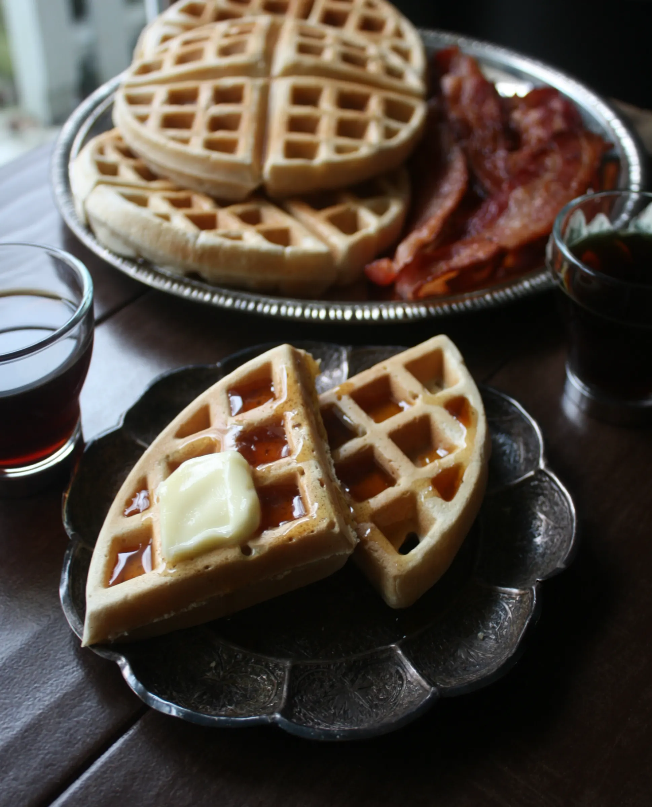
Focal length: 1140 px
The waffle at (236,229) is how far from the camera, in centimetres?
53.1

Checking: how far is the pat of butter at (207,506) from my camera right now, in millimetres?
388

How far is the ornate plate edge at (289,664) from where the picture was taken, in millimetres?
384

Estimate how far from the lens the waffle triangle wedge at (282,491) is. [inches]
15.9

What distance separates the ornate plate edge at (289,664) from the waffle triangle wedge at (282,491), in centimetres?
6.0

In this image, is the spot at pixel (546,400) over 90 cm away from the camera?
no

